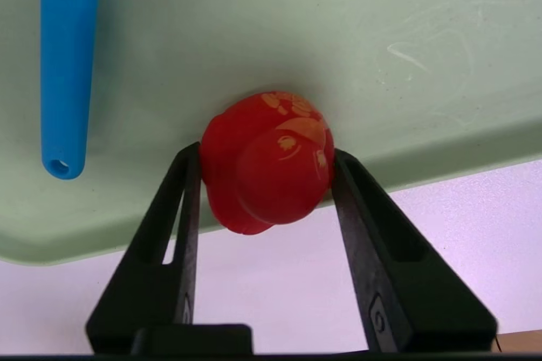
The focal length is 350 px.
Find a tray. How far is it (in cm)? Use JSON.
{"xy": [377, 54], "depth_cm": 11.0}
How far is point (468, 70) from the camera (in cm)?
11.2
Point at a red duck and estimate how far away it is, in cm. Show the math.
Position in the image: (269, 162)
Endpoints: (247, 97), (288, 223)
Apparent size = √((288 - 247)² + (223 - 97)²) = 133 px
Actual size ≈ 4.6 cm
Depth = focal length × actual size / apparent size = 350 × 4.6 / 133 = 12.1 cm
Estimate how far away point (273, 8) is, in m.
0.103
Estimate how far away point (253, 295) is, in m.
0.187
